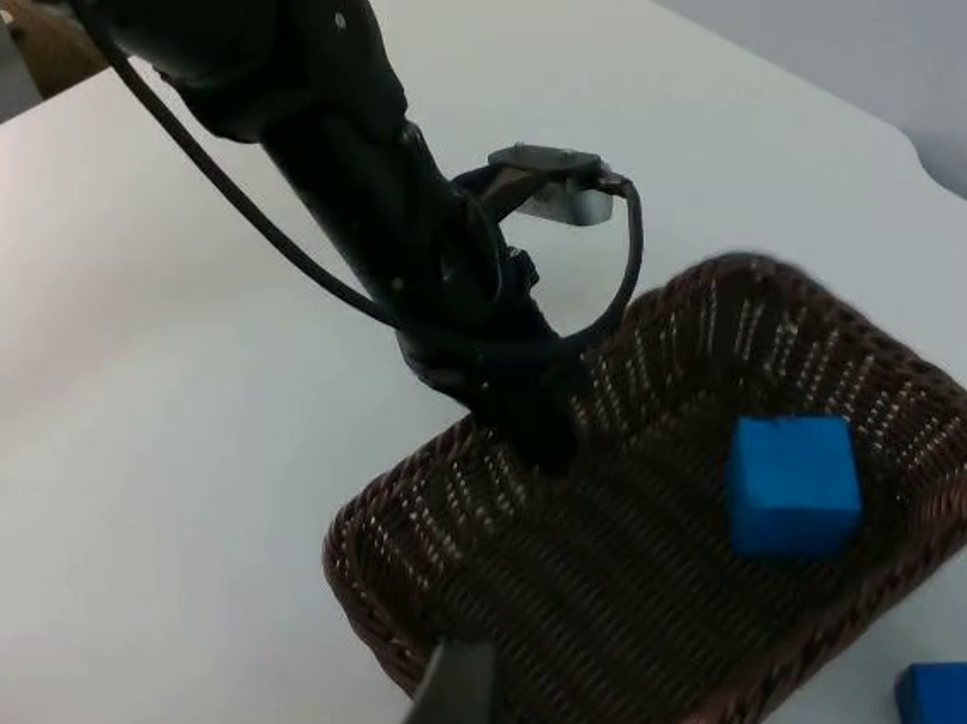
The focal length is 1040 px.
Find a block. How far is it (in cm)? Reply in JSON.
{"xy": [794, 493], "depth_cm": 47.6}
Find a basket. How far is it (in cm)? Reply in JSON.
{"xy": [649, 644], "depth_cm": 49.6}
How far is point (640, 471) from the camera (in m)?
0.553
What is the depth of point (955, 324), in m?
0.616
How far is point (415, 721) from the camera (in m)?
0.094
